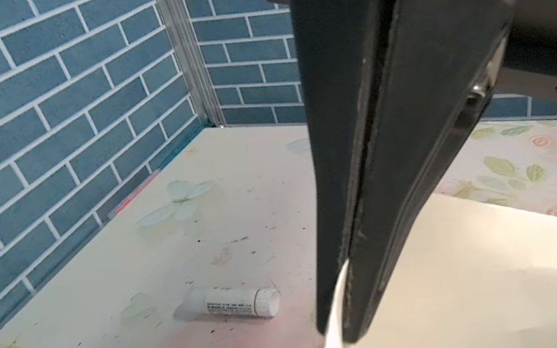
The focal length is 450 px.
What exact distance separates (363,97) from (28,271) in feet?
2.15

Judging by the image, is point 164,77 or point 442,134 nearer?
point 442,134

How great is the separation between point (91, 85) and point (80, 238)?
207 millimetres

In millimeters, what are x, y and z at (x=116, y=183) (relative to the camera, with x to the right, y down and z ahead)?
(-243, 14, 762)

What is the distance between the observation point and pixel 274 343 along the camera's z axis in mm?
442

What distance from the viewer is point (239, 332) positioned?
1.526 feet

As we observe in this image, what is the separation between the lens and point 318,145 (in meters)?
0.10

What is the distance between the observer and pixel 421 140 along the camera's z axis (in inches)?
3.44

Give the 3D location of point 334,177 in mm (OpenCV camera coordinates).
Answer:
(13, 1, 97)

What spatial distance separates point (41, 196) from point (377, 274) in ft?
2.12

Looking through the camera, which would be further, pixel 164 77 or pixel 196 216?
pixel 164 77

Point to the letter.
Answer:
(484,289)

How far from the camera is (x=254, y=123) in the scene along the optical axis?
0.93m

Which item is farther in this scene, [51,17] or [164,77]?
[164,77]

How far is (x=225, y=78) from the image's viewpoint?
896mm

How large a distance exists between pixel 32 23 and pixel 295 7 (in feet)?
2.10

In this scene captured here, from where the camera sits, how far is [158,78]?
0.83 metres

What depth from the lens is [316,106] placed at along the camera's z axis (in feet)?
0.31
